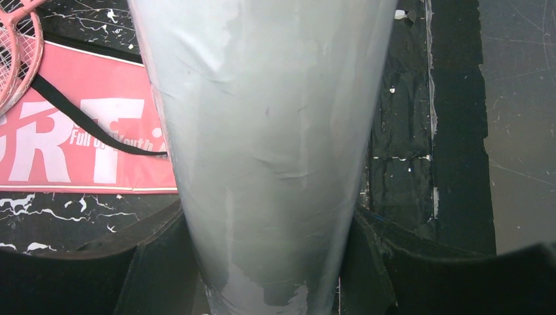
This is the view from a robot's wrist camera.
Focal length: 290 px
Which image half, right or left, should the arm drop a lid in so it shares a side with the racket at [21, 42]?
left
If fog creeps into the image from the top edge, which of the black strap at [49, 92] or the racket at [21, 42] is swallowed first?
the racket
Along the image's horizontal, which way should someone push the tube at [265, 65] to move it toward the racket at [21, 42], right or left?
left
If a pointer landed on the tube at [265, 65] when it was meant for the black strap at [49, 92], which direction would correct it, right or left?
left
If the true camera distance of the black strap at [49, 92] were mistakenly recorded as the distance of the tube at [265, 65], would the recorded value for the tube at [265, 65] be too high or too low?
too high
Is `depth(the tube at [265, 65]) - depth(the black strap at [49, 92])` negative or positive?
negative
